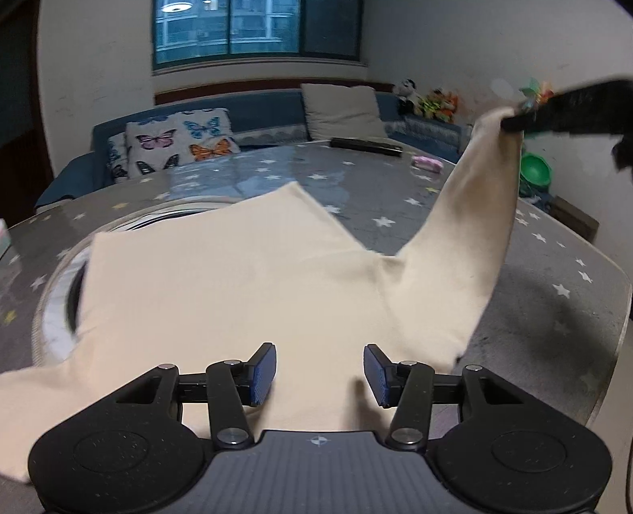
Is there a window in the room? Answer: Yes, there is a window on the back wall.
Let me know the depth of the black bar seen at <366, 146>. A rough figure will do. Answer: Roughly 24 inches
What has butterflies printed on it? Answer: It's a white cushion on the sofa.
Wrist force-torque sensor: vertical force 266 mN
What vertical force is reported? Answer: The reported vertical force is 266 mN.
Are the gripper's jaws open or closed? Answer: Open.
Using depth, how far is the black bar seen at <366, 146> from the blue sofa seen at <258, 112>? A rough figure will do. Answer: Roughly 55 inches
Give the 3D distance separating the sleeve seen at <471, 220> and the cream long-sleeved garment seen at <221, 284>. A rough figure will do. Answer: Roughly 9 inches
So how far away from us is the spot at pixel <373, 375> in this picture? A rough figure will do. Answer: Roughly 5 inches
